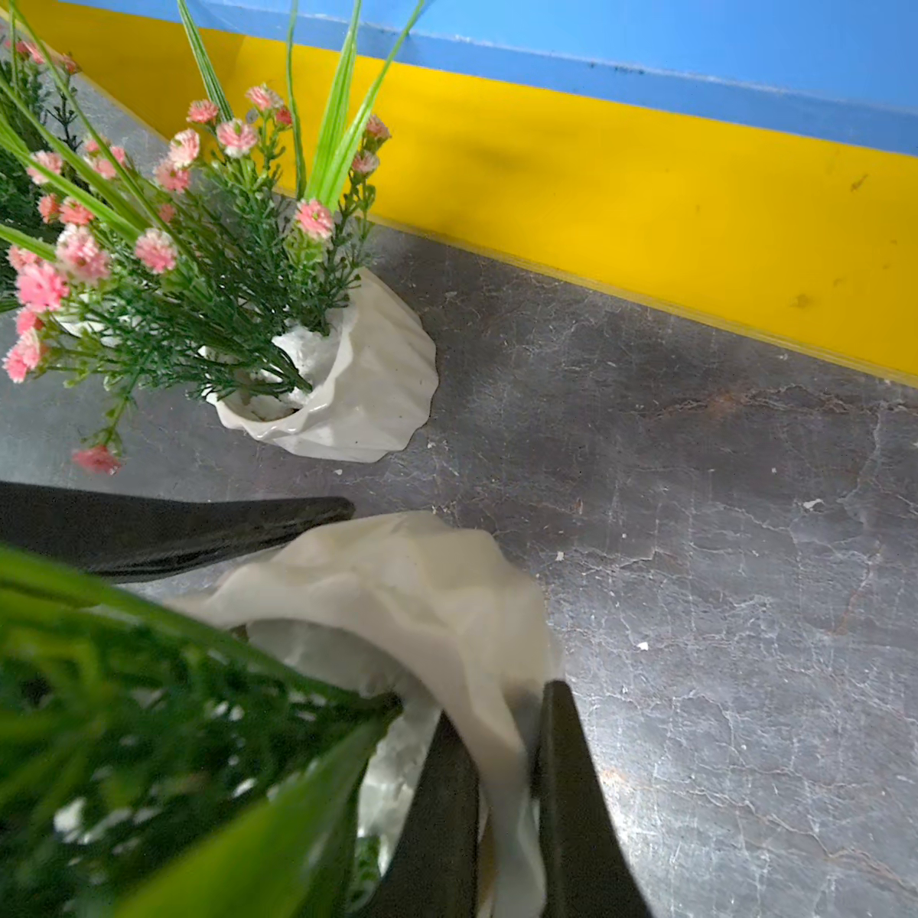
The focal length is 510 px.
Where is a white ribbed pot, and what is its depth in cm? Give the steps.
Pixel: (364, 409)
Edge pixels: (278, 445), (421, 327)
Size in the image = sqrt((421 - 278)^2 + (445 - 327)^2) = 185 px
Real size: about 8.6 cm
Distance from the camera = focal length * real size / size in the image = 510 * 8.6 / 185 = 23.7 cm
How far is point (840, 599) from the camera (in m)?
0.218
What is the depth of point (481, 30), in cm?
13.6
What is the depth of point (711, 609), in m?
0.232
